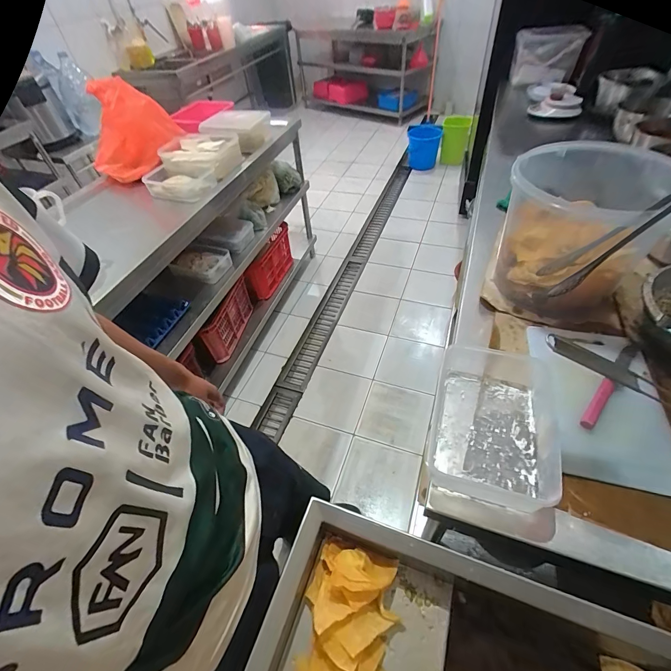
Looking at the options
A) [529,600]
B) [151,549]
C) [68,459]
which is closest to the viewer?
[68,459]

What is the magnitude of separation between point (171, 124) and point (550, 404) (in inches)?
71.60

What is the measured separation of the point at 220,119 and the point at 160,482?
185.7 centimetres

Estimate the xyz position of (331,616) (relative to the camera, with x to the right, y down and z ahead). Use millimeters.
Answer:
(-5, 352, 431)

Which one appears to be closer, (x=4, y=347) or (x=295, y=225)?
(x=4, y=347)

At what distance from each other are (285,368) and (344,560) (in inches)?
55.97

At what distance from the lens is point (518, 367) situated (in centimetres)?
60.4

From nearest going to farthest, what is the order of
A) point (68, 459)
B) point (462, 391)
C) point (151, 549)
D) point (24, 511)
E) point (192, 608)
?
1. point (24, 511)
2. point (68, 459)
3. point (151, 549)
4. point (192, 608)
5. point (462, 391)

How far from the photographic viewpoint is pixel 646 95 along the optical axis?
1.461 meters

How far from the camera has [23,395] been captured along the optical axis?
7.47 inches

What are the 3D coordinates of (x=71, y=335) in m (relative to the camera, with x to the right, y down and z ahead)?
(-0.179, 0.000, 0.233)

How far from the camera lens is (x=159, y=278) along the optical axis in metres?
1.543

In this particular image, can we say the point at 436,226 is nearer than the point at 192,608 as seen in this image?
No

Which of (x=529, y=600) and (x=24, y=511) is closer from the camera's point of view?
(x=24, y=511)

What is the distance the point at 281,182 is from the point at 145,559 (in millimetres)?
2108

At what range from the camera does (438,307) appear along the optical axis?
209.0 centimetres

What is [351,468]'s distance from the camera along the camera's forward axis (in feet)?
4.847

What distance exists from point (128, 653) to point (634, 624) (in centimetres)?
53.4

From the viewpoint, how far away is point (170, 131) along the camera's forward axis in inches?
59.93

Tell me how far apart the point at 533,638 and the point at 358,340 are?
1.557m

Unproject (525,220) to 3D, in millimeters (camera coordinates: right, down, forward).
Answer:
(405, -245, 733)

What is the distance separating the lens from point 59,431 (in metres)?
0.209

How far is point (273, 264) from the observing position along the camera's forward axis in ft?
6.628
